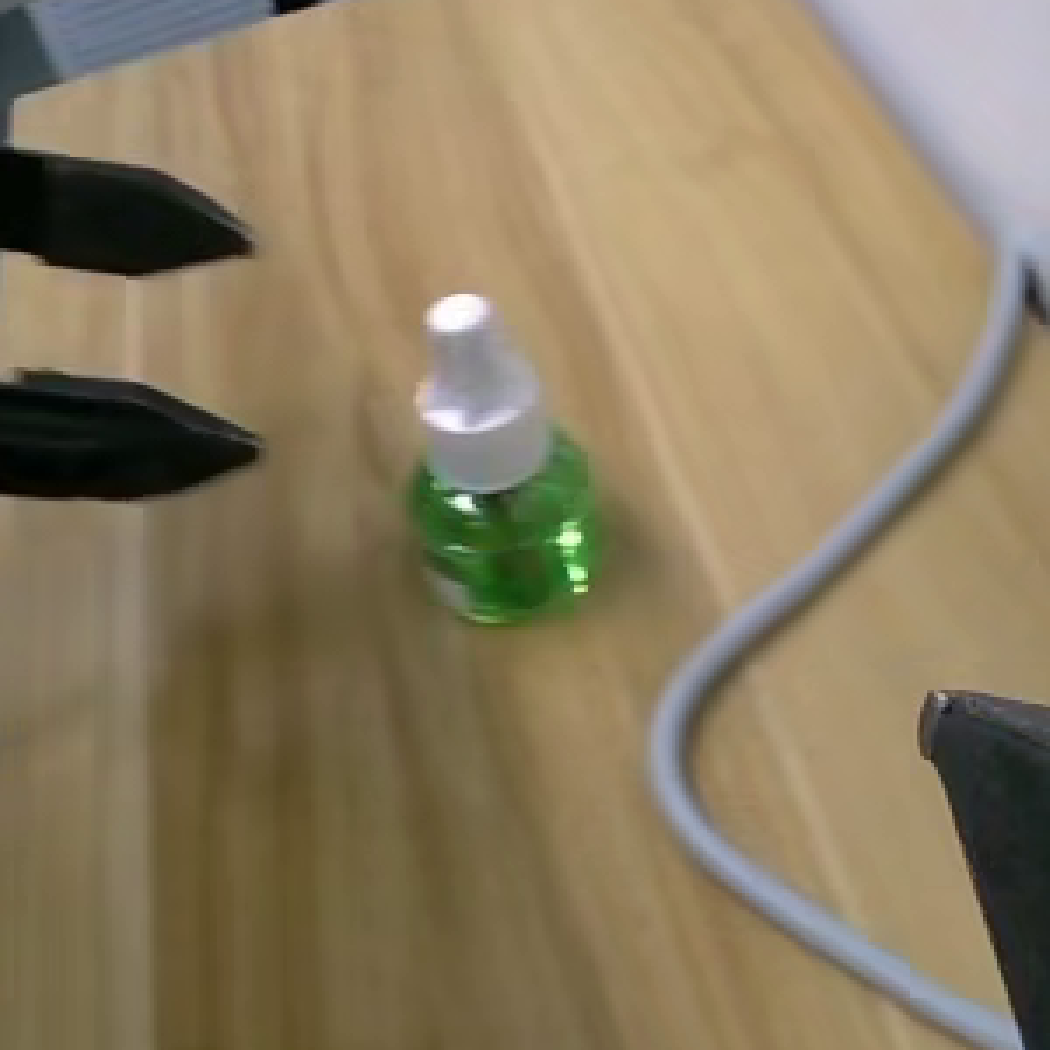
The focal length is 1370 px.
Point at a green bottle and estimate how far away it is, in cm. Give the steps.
Pixel: (502, 491)
Edges: (413, 479), (565, 437)
Span in the image = √((565 - 413)² + (479 - 437)²) = 158 px
Actual span ≈ 3.6 cm
Depth = focal length × actual span / span in the image = 1370 × 3.6 / 158 = 31.2 cm
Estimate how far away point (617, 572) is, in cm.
32.5
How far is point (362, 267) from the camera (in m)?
0.434
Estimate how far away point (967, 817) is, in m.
0.100
